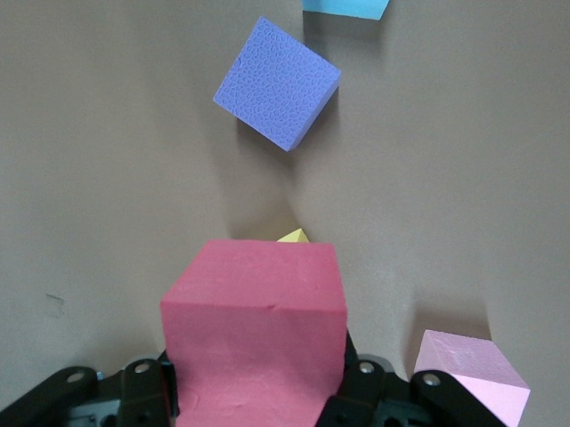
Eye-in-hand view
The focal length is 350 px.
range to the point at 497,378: 25.4 cm
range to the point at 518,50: 25.1 cm
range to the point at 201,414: 12.2 cm
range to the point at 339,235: 29.9 cm
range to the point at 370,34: 26.0 cm
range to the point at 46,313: 35.4 cm
